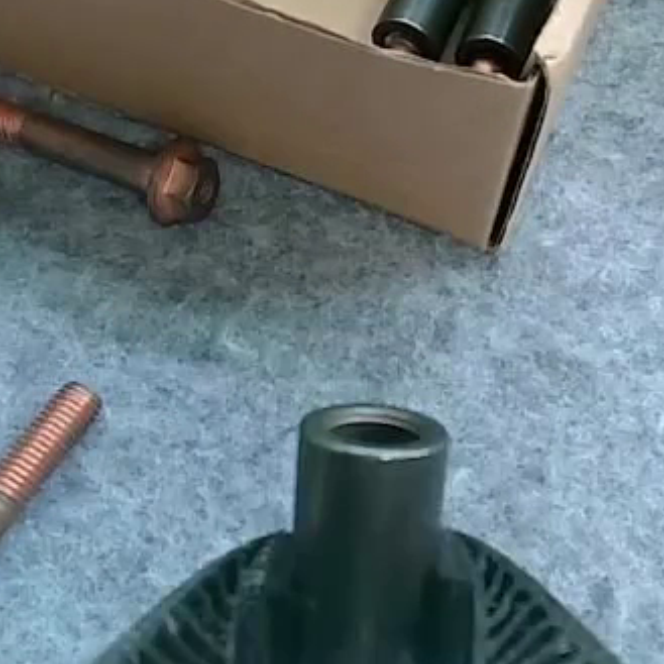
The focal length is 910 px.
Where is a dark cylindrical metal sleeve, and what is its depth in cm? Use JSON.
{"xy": [374, 463], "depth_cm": 10.8}
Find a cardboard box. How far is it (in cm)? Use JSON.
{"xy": [216, 23], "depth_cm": 17.6}
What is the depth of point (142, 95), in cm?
21.2
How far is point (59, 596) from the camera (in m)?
0.190
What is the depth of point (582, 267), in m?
0.228
